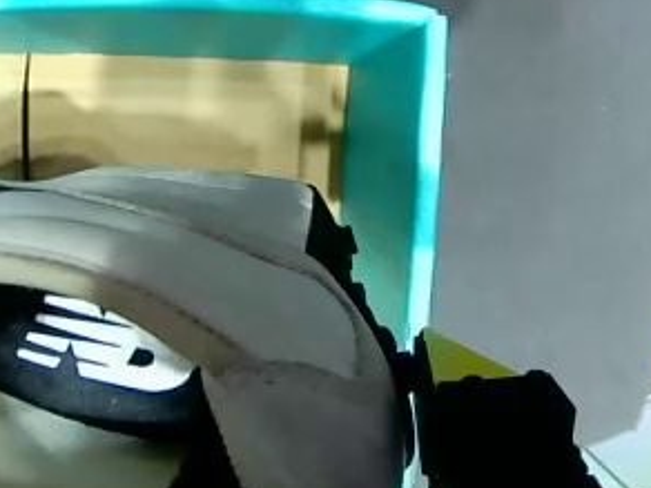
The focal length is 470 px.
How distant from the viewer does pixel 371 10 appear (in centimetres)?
14.4

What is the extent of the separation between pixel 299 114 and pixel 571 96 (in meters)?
0.204

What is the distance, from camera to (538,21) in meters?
0.287

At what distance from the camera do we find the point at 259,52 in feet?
0.793

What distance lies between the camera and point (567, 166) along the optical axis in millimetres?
322

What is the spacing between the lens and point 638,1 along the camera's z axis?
292 millimetres

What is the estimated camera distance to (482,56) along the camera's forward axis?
0.289 m

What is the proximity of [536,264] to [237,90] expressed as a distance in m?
0.253

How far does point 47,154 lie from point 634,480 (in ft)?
3.838

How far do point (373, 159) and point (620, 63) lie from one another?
0.817 feet

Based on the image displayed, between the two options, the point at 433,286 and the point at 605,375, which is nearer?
the point at 433,286

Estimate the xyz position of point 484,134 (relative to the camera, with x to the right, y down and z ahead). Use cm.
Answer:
(10.9, -7.4, 30.6)

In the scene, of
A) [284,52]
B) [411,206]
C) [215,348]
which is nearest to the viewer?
[215,348]

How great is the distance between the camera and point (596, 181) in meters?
0.330

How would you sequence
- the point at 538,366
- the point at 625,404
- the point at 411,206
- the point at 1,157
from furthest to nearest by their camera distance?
the point at 625,404 → the point at 538,366 → the point at 1,157 → the point at 411,206

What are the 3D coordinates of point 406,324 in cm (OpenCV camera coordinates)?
(3.1, 3.2, 18.3)

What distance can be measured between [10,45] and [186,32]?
0.126 meters

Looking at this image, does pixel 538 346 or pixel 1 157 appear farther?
pixel 538 346

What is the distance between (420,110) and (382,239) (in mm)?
70

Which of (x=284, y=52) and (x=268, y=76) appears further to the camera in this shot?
(x=268, y=76)

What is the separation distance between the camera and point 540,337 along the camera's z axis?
363 mm

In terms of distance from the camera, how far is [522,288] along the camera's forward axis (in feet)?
1.134

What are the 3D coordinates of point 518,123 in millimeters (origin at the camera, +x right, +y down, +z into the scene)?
(136, -84, 307)
